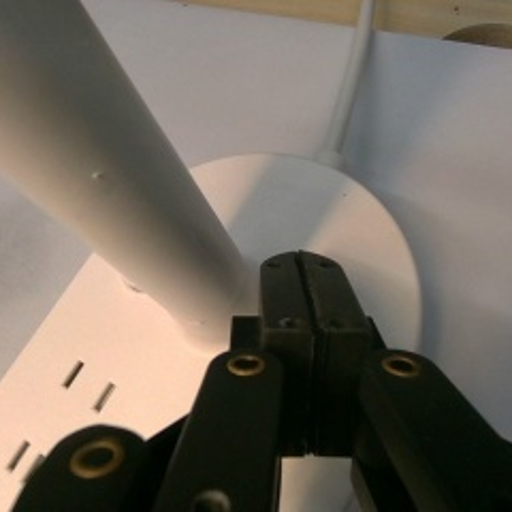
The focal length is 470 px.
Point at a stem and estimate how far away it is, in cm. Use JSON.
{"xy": [43, 118], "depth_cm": 5.2}
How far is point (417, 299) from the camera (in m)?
0.11
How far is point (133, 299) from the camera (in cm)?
13.1
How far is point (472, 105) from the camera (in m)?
0.16
